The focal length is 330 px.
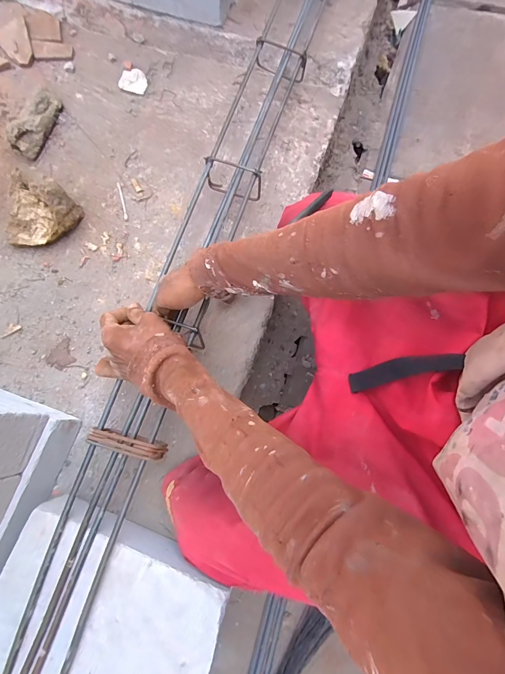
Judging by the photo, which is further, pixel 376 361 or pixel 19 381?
pixel 19 381

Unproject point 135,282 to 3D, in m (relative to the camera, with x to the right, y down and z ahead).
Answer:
(-0.197, -0.091, 0.547)

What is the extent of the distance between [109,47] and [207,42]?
0.665 feet

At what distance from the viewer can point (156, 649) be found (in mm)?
364

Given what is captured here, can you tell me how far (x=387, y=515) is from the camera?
250 mm

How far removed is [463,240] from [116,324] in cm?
35.3

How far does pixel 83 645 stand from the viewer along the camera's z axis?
1.186 ft

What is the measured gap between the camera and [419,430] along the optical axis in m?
0.354

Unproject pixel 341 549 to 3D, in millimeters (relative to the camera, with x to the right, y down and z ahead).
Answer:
(61, 146, 225)

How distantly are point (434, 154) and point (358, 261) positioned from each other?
29.99 inches

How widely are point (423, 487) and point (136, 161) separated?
2.221ft

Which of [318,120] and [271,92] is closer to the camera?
[271,92]

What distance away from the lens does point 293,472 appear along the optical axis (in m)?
0.280

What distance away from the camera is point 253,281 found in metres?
0.347

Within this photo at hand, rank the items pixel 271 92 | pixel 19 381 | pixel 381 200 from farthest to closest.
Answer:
pixel 271 92
pixel 19 381
pixel 381 200

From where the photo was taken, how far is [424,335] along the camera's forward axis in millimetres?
396

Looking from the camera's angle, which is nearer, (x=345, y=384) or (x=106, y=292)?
(x=345, y=384)

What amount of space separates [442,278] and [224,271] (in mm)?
203

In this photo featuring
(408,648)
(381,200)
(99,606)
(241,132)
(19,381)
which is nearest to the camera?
(408,648)

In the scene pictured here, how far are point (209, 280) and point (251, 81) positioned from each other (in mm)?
524

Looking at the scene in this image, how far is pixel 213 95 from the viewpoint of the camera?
2.114 feet

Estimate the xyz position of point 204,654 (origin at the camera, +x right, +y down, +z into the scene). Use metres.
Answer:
(-0.054, 0.354, 0.364)

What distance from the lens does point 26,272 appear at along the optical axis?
550 mm
